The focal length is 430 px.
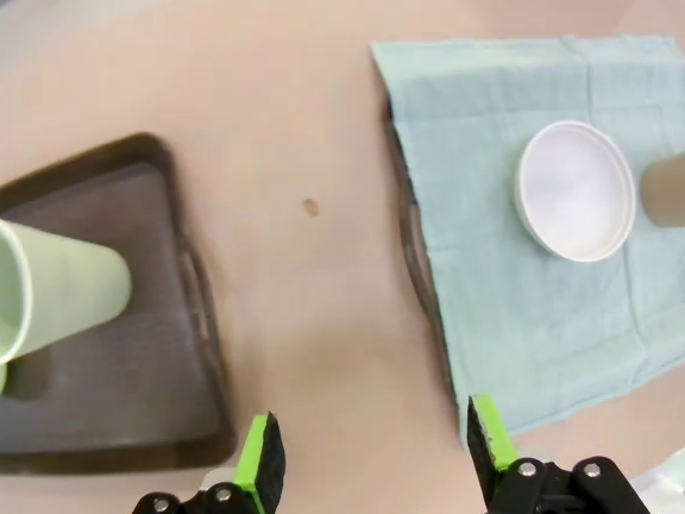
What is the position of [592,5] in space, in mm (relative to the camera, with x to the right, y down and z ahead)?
(256, -259, 336)

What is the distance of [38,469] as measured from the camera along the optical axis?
29.5 cm

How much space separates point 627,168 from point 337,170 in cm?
25.0

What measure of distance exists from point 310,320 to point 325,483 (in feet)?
0.49

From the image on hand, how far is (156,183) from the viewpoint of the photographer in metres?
0.33

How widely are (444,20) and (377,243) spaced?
0.22 m

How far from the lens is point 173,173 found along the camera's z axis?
33.2 cm

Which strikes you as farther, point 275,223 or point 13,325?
point 275,223

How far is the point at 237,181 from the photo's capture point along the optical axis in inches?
13.62

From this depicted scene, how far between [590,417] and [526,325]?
11.9 cm

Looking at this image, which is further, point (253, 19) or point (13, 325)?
point (253, 19)

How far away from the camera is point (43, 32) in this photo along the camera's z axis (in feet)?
1.01

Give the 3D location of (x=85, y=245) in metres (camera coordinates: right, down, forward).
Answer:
(-0.180, -0.009, 0.265)

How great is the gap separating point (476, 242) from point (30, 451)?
443 mm

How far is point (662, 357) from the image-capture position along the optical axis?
0.32m

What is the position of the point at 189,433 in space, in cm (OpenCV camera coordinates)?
(-13.0, 15.0, 33.1)

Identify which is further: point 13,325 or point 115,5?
point 115,5

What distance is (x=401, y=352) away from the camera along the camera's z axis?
35.7cm

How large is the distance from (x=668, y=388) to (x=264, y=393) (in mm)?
396

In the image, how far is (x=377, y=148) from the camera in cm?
36.1

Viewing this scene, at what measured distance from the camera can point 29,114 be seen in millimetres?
308
